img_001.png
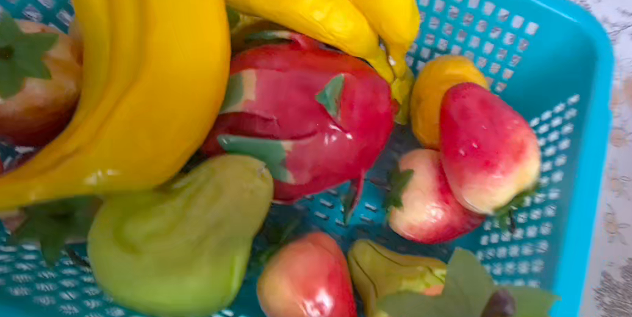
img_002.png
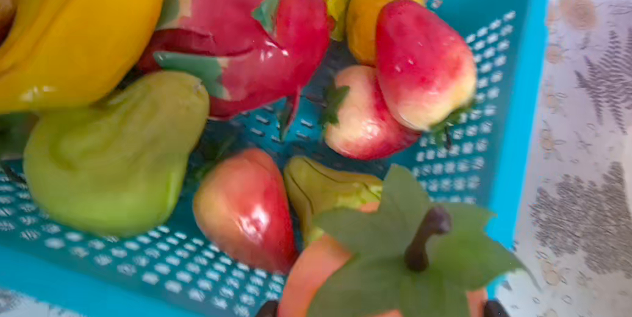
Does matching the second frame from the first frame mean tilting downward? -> yes
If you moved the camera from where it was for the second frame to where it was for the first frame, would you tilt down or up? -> up
